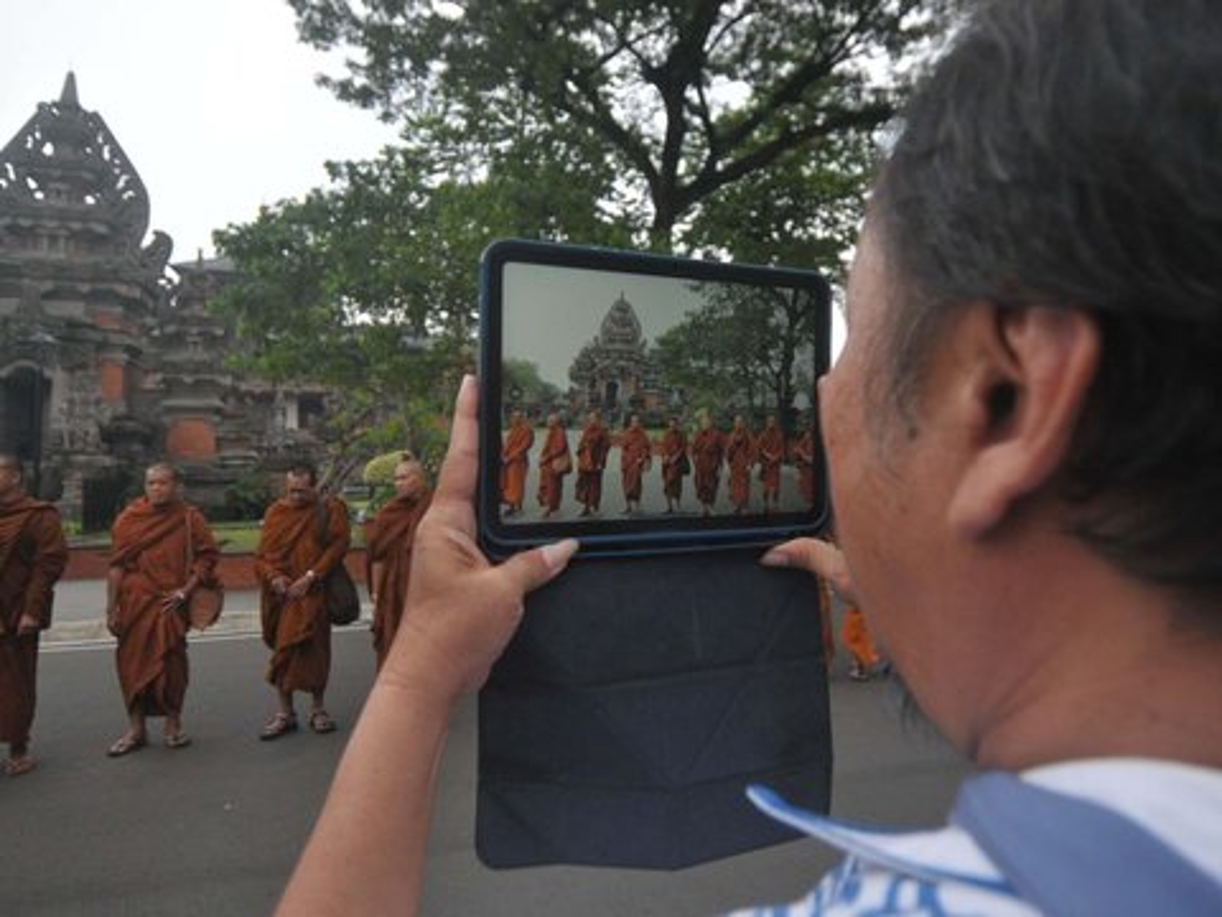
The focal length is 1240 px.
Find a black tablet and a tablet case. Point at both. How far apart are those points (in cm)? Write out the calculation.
Black tablet: pixel (647, 401), depth ≈ 93.5 cm
Tablet case: pixel (653, 714), depth ≈ 87.1 cm
Gap across the image ≈ 22.2 cm
Depth gap = 93.5 - 87.1 = 6.4 cm
Straight-line distance = √(gap across the image² + depth gap²) = √(22.2² + 6.4²) = 23.1 cm
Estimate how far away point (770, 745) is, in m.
0.907
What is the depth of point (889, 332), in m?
0.616
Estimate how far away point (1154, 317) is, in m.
0.543
